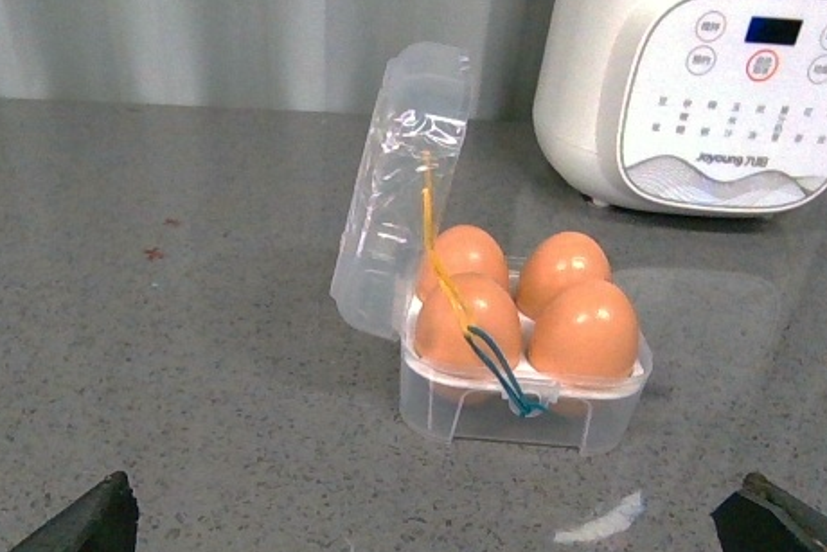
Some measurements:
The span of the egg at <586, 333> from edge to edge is 4 centimeters.
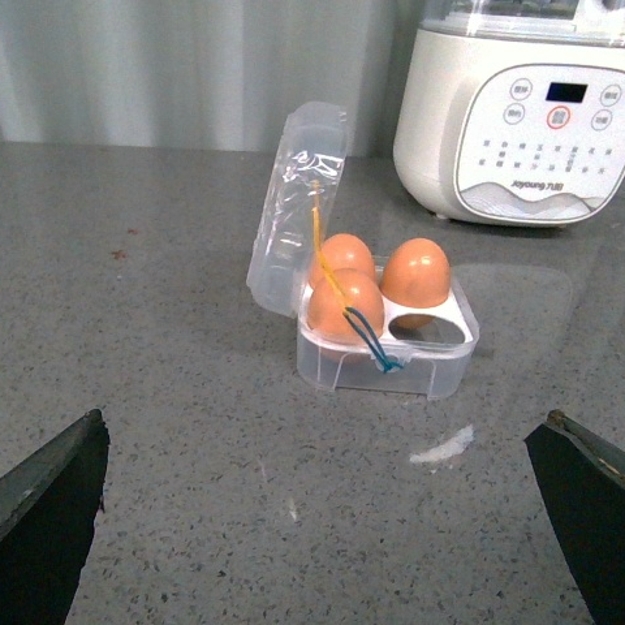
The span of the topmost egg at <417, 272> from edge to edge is 4 centimeters.
